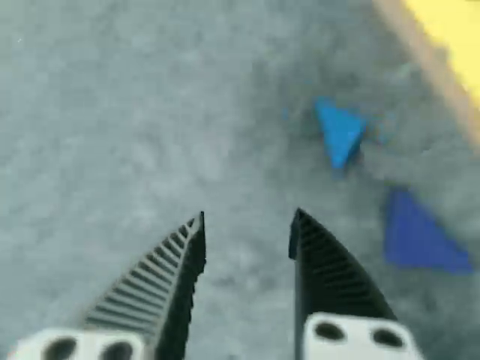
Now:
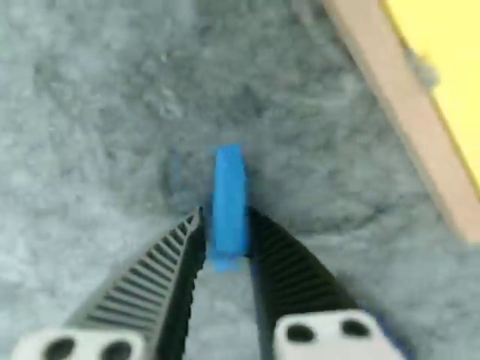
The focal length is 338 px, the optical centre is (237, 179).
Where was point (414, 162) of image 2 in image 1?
[445, 110]
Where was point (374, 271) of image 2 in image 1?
[430, 184]
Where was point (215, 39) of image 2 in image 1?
[335, 52]
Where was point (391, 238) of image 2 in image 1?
[438, 160]
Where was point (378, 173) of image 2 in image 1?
[425, 118]
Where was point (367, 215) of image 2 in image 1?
[421, 145]
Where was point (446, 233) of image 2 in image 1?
[475, 158]
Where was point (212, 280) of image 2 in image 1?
[324, 185]
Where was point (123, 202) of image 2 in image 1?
[279, 133]
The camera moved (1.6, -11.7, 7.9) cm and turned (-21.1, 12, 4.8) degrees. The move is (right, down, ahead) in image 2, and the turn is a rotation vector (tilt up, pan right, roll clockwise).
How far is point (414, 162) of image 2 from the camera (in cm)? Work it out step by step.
Same point in image 1: (445, 110)
Lens distortion: small
With the camera's turn undone = (445, 110) rotated by (21.1, -12, -4.8) degrees = (369, -38)
Disparity in y = -38 − 162 = -200 px
Pixels from centre = -38 − 179 = -217 px
Depth = (focal length × move down − pixels from centre × move ahead) / disparity = (338 × (-11.7) − (-217) × 7.9) / (-200) = (-3954.6 − (-1714.3)) / (-200) = -2240.3 / (-200) = 11.2 cm
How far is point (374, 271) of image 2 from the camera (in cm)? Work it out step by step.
Same point in image 1: (430, 184)
Lens distortion: small
With the camera's turn undone = (430, 184) rotated by (21.1, -12, -4.8) degrees = (349, 46)
Disparity in y = 46 − 271 = -225 px
Pixels from centre = 46 − 179 = -133 px
Depth = (focal length × move down − pixels from centre × move ahead) / disparity = (338 × (-11.7) − (-133) × 7.9) / (-225) = (-3954.6 − (-1050.7)) / (-225) = -2903.9 / (-225) = 12.9 cm
